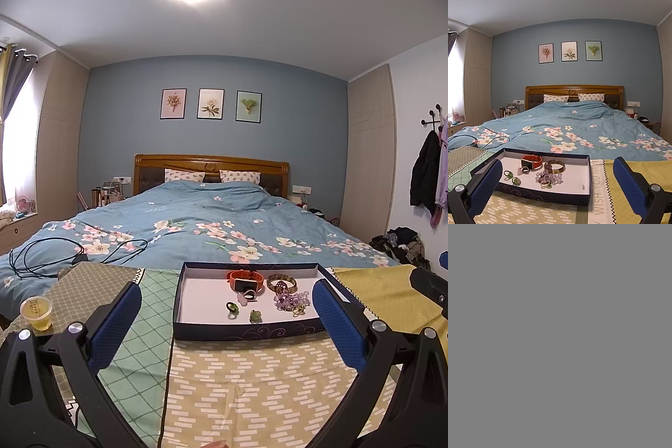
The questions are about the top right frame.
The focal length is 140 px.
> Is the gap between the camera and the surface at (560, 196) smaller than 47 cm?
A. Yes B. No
A
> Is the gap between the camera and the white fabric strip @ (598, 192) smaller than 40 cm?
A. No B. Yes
B
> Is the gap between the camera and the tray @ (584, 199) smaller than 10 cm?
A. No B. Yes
A
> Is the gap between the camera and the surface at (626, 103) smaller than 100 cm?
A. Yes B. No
B
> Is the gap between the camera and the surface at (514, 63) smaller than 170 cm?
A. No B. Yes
A
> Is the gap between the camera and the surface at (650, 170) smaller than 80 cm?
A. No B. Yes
B
